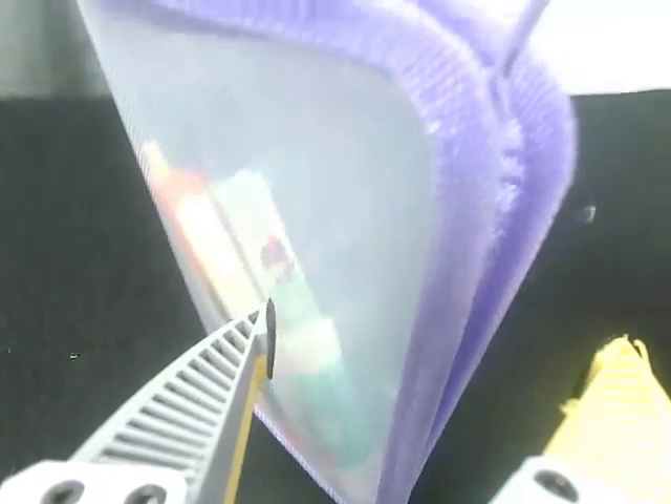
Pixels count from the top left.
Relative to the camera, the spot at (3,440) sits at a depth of 245 mm.
